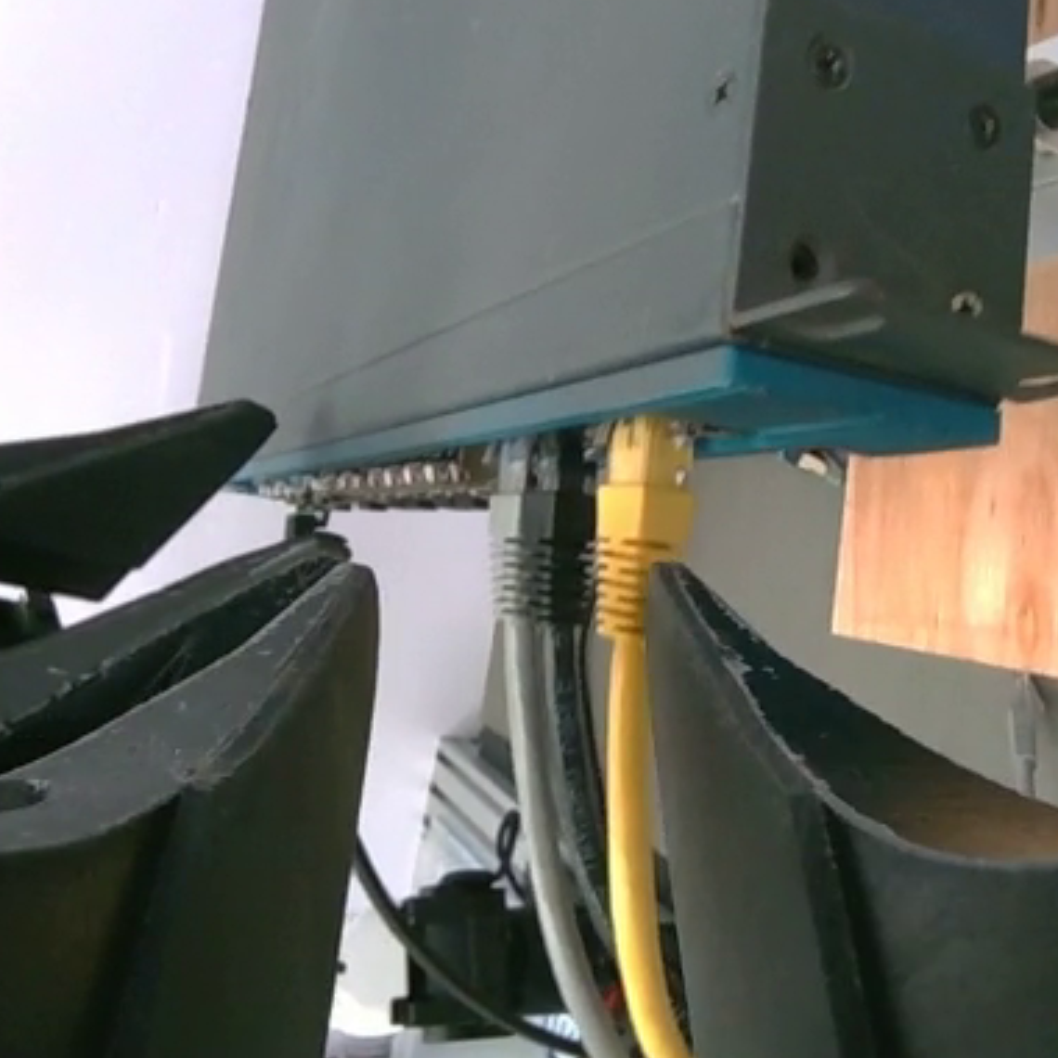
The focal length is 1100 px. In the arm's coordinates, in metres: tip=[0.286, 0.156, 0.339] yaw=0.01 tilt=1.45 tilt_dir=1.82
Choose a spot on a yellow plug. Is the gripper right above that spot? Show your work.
Yellow plug: at (644, 499)
Where the gripper would land: (612, 596)
Offset right in the image: about 0.010 m
Offset up in the image: about 0.011 m
Image right, in the arm's axes = (cos(yaw), sin(yaw)) = (cos(0.01), sin(0.01)) = (1.000, 0.010)
Image up, in the arm's axes = (-sin(yaw), cos(yaw)) = (-0.010, 1.000)
Move = offset right * image right + offset up * image up = 0.010 * (1.000, 0.010) + 0.011 * (-0.010, 1.000) = (0.010, 0.011) m
Goal = tip + move = (0.286, 0.156) + (0.010, 0.011) = (0.296, 0.167) m
Length of the move = sqrt(0.010^2 + 0.011^2) = 0.015 m
Lined up (within 0.02 m)? 0.015 < 0.02, so yes
